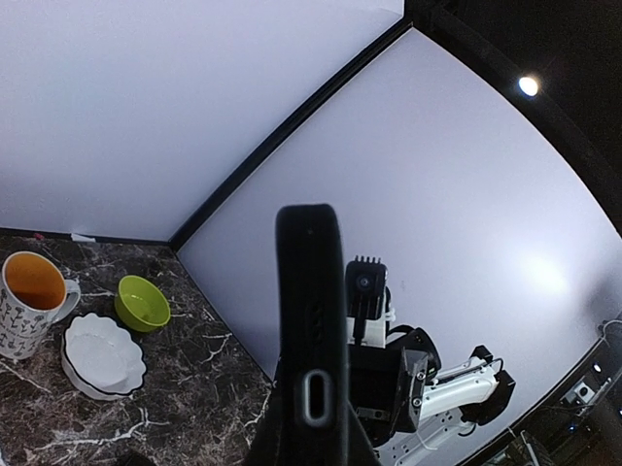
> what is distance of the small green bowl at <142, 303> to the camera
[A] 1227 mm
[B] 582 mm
[B]
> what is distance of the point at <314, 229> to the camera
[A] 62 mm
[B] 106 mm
[A]
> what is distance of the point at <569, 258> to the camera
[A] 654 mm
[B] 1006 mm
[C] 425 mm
[A]
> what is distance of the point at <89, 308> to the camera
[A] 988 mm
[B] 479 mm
[B]
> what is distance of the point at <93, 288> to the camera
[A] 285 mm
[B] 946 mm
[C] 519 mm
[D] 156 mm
[C]
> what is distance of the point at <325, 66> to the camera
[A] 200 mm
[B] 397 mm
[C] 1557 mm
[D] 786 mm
[D]
